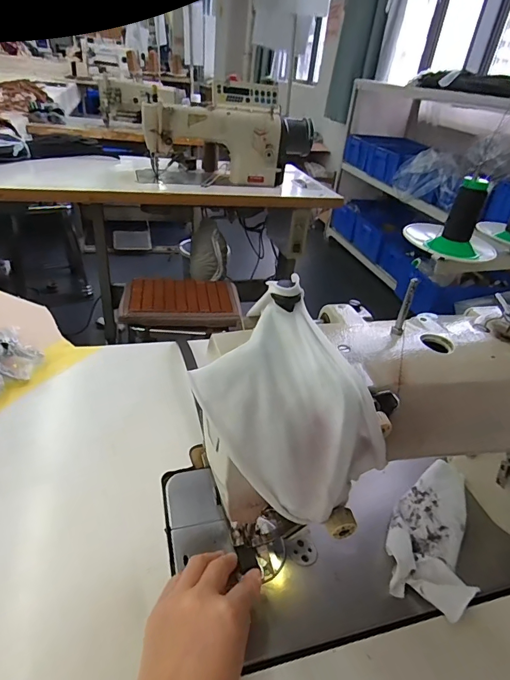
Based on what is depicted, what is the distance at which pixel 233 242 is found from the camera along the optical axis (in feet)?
6.451

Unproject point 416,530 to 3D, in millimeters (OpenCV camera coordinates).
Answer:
(156, 184, 395)

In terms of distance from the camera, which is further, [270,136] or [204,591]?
[270,136]

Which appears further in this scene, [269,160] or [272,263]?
[272,263]

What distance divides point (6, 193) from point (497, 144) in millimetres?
1860

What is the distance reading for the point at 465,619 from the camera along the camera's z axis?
0.332 m

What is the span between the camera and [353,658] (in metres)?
0.313

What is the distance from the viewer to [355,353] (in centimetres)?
25.7

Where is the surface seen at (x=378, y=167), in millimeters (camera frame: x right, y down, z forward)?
(716, -1002, 2381)

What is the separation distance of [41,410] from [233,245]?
1.593m

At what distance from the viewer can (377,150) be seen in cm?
231.8

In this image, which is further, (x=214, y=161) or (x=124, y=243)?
(x=124, y=243)

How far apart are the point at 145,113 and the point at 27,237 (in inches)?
42.28

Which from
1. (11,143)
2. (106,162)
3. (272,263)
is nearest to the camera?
(11,143)

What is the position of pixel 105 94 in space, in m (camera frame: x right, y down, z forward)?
(-0.840, -1.382, 2.300)

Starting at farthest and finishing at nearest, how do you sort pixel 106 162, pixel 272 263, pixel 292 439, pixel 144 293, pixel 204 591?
pixel 272 263 > pixel 106 162 > pixel 144 293 > pixel 204 591 > pixel 292 439

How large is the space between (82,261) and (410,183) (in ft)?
5.518

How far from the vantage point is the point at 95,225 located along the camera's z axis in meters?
1.498

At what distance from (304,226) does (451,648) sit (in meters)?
1.328

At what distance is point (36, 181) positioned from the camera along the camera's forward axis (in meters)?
1.387

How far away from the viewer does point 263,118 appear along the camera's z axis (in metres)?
1.339

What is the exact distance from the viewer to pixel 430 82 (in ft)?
6.428

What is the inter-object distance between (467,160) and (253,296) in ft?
3.855
